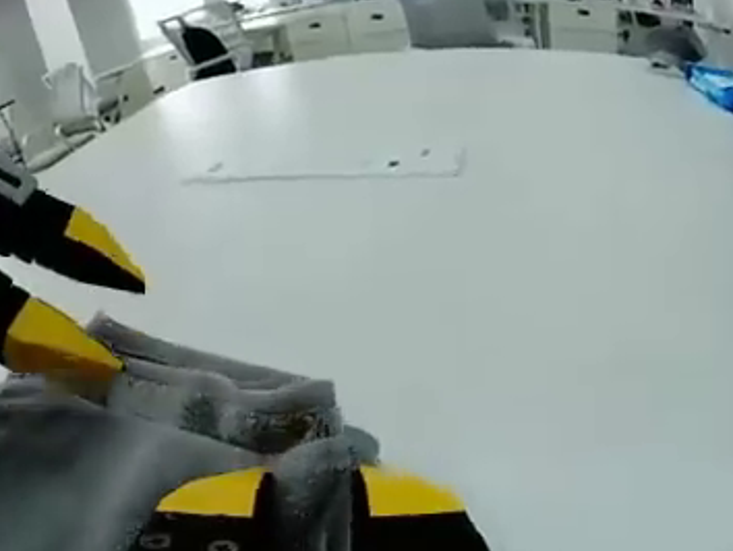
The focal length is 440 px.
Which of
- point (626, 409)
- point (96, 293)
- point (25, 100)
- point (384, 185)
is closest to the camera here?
point (626, 409)

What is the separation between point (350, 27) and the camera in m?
2.321

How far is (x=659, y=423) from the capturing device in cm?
15.9

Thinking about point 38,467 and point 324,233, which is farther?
point 324,233

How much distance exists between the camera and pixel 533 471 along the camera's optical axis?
0.156 meters

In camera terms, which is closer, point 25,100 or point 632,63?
point 632,63

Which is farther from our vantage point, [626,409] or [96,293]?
[96,293]

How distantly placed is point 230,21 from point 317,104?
2.370 m

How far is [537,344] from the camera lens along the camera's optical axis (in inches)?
8.17

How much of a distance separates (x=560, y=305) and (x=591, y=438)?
0.273 feet

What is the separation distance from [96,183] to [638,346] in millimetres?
627

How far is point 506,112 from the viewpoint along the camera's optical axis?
47.0 centimetres

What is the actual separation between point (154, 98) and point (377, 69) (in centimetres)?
376.8

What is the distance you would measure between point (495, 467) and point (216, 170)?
1.338 feet

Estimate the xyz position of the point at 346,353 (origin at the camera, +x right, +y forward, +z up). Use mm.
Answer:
(-10, 221, -39)

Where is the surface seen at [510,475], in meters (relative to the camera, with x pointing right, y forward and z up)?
(0.060, 0.157, -0.079)

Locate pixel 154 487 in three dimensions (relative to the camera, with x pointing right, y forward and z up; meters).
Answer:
(-0.071, 0.127, -0.075)

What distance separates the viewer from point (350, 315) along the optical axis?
0.242 metres

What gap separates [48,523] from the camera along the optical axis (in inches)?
4.58

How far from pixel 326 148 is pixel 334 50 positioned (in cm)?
235.8

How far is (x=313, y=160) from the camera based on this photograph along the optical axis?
42.5 centimetres

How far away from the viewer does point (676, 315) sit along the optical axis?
0.204 meters

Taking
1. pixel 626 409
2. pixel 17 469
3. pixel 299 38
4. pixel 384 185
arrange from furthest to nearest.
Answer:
1. pixel 299 38
2. pixel 384 185
3. pixel 626 409
4. pixel 17 469
